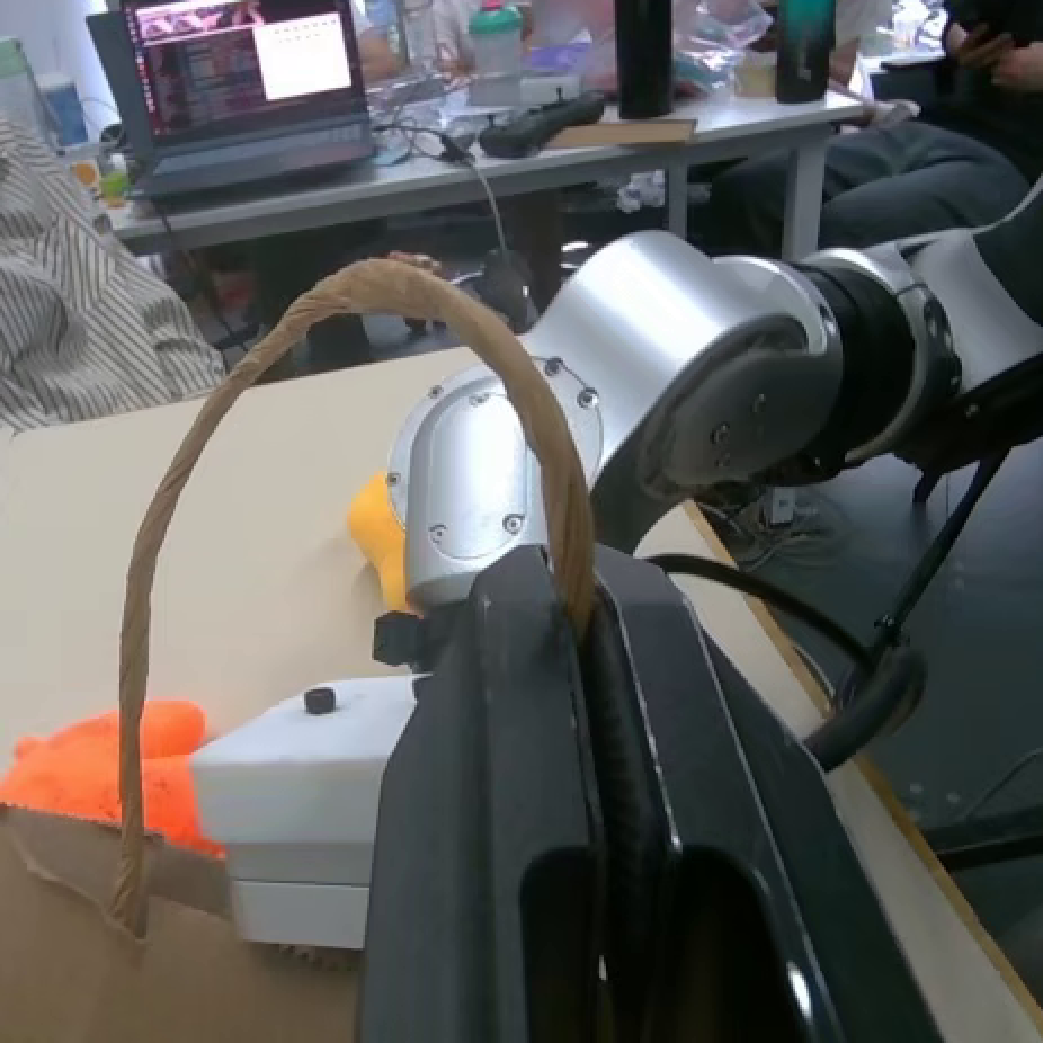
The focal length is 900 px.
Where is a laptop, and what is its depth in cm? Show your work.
Location: (237, 84)
Opposite edges: (118, 103), (357, 59)
Size in pixels = sqrt((357 - 118)^2 + (103 - 59)^2) = 243 px
Real size ≈ 36.2 cm
Depth = focal length * real size / size in pixels = 900 * 36.2 / 243 = 134.1 cm
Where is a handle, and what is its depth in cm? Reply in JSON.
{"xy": [566, 492], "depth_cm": 8.3}
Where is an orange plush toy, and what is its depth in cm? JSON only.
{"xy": [61, 773], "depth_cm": 33.0}
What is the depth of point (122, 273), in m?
1.07
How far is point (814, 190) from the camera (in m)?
1.14
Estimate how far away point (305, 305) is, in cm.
12.6
